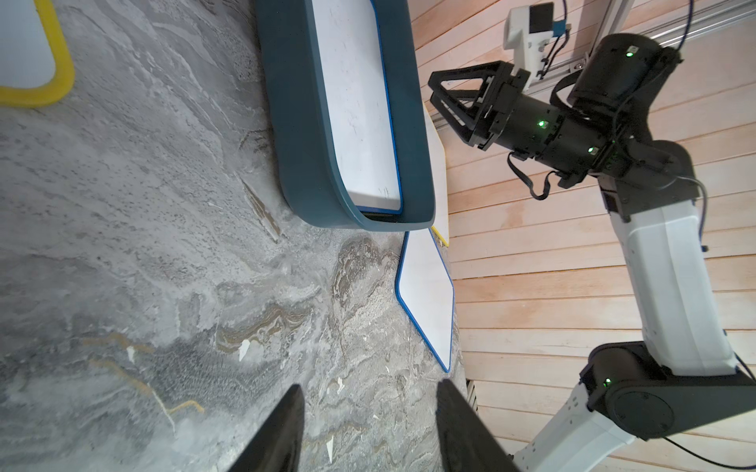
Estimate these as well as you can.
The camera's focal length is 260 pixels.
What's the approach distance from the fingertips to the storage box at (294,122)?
Approximately 5.5 in.
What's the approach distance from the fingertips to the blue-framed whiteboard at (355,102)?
Approximately 11.1 in.
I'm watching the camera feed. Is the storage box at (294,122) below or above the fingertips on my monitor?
The storage box at (294,122) appears above the fingertips in the shot.
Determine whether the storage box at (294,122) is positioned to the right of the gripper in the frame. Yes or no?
no
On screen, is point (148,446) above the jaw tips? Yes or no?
No.
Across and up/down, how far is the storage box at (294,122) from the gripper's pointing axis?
It's 2.1 in to the left and 2.9 in up in the gripper's frame.
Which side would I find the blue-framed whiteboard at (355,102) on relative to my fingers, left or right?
Going by the photo, left.
